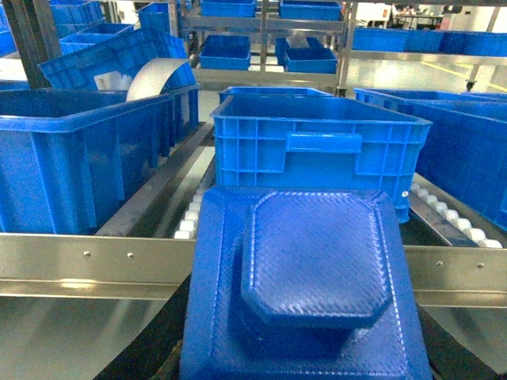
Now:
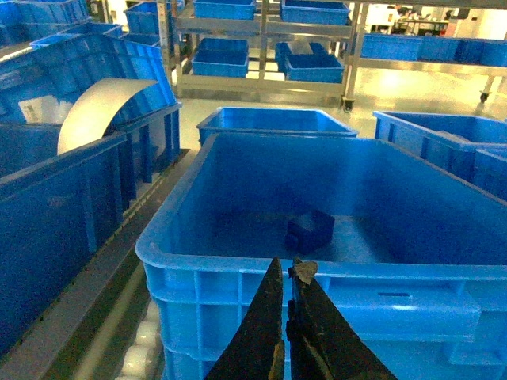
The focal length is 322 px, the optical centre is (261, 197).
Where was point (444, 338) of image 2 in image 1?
[346, 151]
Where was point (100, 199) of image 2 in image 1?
[158, 135]
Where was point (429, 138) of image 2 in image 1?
[387, 100]
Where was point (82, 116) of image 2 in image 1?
[144, 82]
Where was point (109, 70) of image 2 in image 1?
[156, 53]
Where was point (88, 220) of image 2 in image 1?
[153, 145]
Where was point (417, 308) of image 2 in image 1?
[333, 136]
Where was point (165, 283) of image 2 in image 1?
[223, 128]
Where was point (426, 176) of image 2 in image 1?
[370, 112]
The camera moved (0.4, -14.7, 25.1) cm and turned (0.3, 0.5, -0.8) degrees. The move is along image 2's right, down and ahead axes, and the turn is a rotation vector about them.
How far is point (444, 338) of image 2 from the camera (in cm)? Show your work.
In image 1: (346, 151)
Lens distortion: small
Without the rotation = (346, 151) rotated by (-0.3, -0.5, 0.8) degrees = (344, 154)
Parallax in y = 154 - 338 = -184 px
Pixels from centre = 154 - 197 = -43 px
Depth = (focal length * move down - pixels from centre * move ahead) / parallax = (322 * (-14.7) - (-43) * 25.1) / (-184) = (-4733.4 - (-1079.3)) / (-184) = -3654.1 / (-184) = 19.9 cm
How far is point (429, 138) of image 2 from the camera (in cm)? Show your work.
In image 1: (387, 100)
Lens distortion: small
Without the rotation = (387, 100) rotated by (-0.3, -0.5, 0.8) degrees = (385, 104)
Parallax in x = 385 - 429 = -44 px
Pixels from centre = 385 - 261 = 124 px
Depth = (focal length * move right - pixels from centre * move ahead) / parallax = (322 * 0.4 - 124 * 25.1) / (-44) = (128.8 - 3112.4) / (-44) = -2983.6 / (-44) = 67.8 cm
